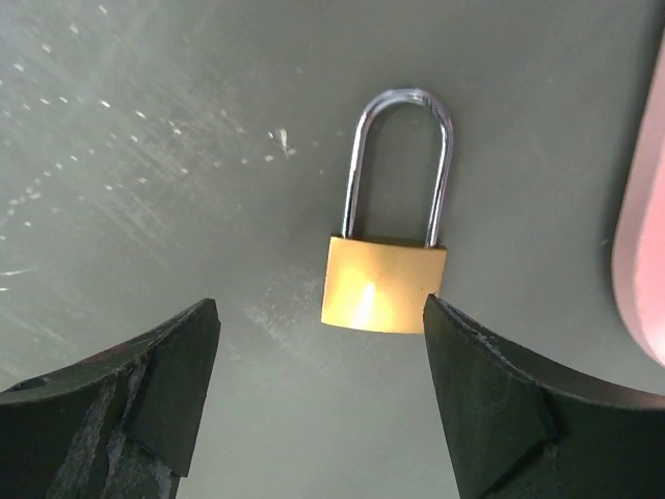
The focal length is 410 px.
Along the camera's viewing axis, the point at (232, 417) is 23.6 cm out.
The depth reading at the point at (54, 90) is 17.9 cm.
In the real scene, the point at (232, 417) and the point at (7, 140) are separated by 18.0 cm, point to point.
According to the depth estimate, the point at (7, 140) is 18.5 cm from the camera.
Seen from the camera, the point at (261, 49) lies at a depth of 17.7 cm.
